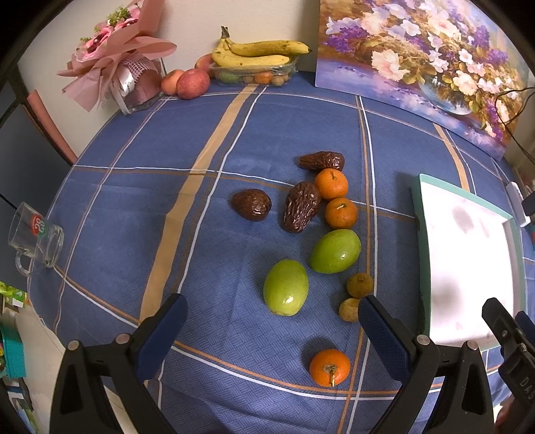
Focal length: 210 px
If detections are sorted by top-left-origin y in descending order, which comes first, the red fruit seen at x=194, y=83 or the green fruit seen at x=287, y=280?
the green fruit
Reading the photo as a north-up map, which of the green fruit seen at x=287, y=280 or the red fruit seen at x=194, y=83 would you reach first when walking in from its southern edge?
the green fruit
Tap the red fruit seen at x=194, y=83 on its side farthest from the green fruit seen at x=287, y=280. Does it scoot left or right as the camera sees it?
right
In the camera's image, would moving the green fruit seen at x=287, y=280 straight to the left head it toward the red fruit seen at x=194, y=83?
yes
